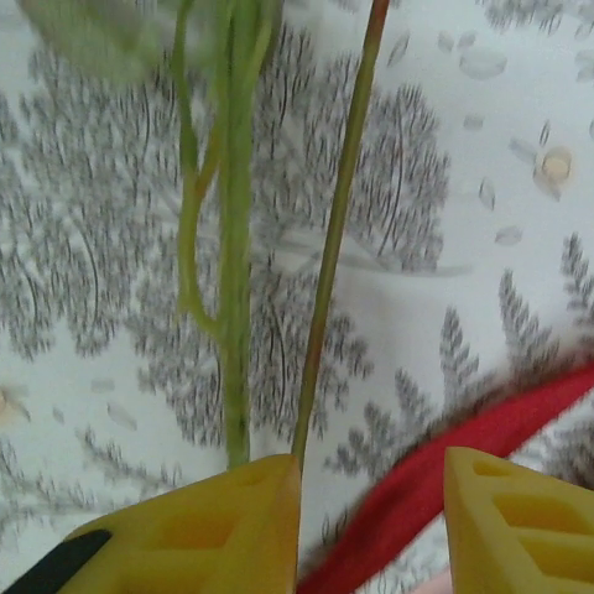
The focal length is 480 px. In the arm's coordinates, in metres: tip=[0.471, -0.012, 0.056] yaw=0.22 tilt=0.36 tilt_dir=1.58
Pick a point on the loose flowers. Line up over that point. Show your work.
Loose flowers: at (334, 248)
Going straight down, the gripper lands at: (356, 411)
Error right in the picture ≈ -0.004 m
Error up in the picture ≈ 0.044 m
Picture right, in the arm's axes = (cos(yaw), sin(yaw)) = (cos(0.22), sin(0.22)) = (0.976, 0.218)
Picture up, in the arm's axes = (-sin(yaw), cos(yaw)) = (-0.218, 0.976)
Move = error right × picture right + error up × picture up = -0.004 × (0.976, 0.218) + 0.044 × (-0.218, 0.976) = (-0.013, 0.042) m
Goal = tip + move = (0.471, -0.012) + (-0.013, 0.042) = (0.458, 0.030) m
Distance to move = √((-0.013)² + 0.042²) = 0.044 m
Lined up to begin with (within 0.02 m)? 0.044 ≥ 0.02, so no
